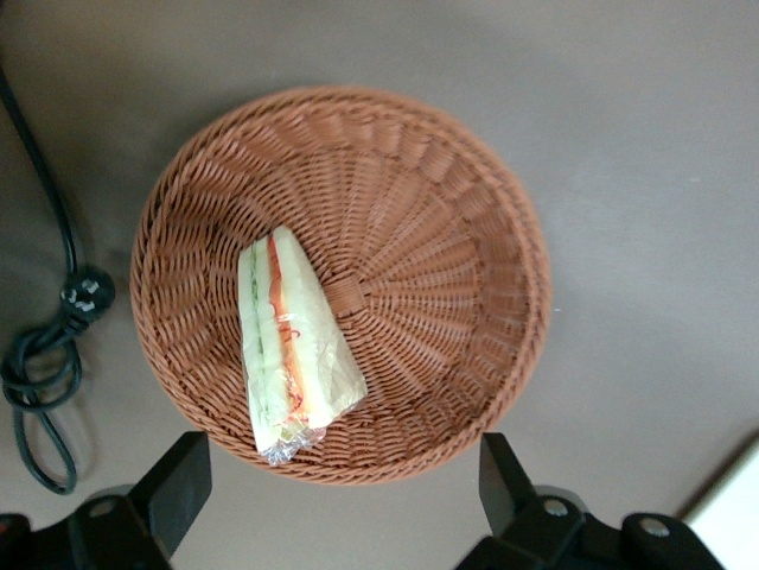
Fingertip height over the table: 0.215m
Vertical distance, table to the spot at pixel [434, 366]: 0.016m
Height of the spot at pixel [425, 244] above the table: 0.017m
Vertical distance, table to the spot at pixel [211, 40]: 0.000m
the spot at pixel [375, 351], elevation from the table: 0.017m
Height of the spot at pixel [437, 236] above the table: 0.016m
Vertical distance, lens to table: 0.356m
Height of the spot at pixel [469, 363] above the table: 0.021m
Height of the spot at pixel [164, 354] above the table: 0.049m
